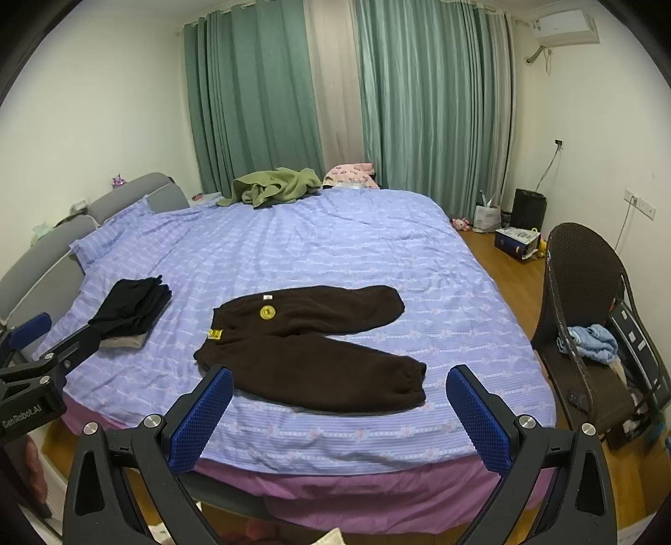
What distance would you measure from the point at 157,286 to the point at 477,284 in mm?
1093

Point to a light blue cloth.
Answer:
(591,342)

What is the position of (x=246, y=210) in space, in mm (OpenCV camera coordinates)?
(-596, -495, 1517)

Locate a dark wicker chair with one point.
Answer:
(586,310)

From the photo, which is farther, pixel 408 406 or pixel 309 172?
pixel 309 172

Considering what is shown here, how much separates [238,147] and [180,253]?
1.676 meters

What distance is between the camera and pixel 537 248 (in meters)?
1.842

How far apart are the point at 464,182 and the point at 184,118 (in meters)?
3.014

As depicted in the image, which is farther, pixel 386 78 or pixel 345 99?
pixel 345 99

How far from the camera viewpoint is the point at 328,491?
38.9 cm

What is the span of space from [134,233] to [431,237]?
4.978ft

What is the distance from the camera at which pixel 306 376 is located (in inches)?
20.51

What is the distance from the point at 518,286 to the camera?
1597 mm

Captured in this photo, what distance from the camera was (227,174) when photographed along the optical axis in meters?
2.301

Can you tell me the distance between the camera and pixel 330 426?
443 millimetres

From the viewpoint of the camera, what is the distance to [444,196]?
235.2 centimetres

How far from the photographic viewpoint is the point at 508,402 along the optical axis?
0.435m

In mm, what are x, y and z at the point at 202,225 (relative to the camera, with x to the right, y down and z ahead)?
(-822, -373, 1357)

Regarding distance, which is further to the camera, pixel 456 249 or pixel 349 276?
pixel 456 249
